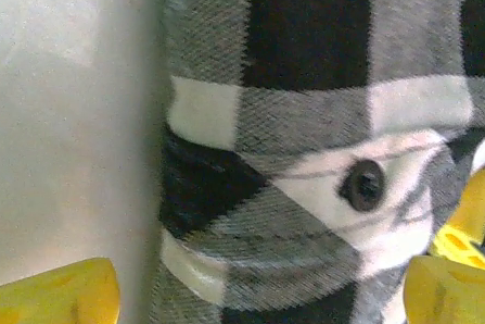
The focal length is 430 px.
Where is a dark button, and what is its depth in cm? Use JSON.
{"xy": [364, 184], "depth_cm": 9.6}
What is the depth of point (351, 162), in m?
0.094
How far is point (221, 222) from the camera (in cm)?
8.7
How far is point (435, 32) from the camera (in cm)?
11.1
